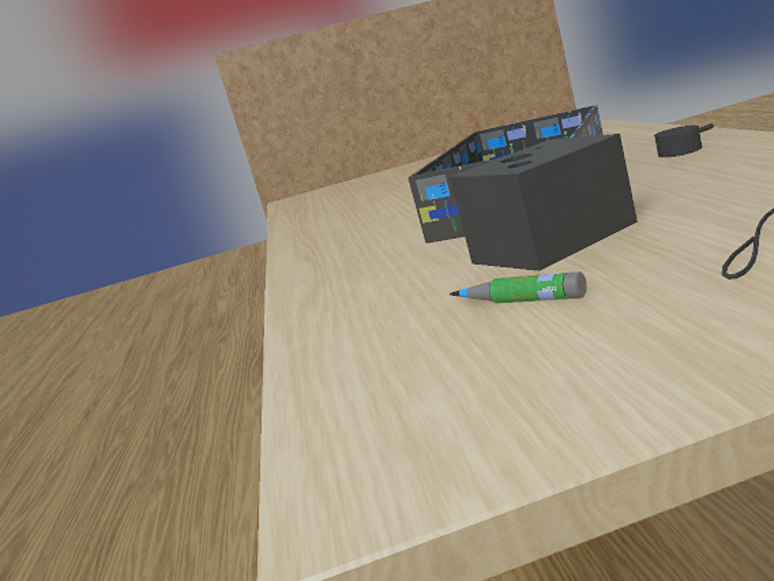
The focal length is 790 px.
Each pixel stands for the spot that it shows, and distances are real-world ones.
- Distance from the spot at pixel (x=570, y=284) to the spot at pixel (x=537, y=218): 99 mm
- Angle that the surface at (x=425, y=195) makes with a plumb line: 0 deg
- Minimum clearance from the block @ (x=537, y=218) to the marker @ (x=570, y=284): 54 mm
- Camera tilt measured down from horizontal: 15 deg
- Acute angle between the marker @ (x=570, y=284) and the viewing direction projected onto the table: 52 deg
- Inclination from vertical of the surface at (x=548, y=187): 0 deg
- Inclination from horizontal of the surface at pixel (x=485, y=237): 90 deg
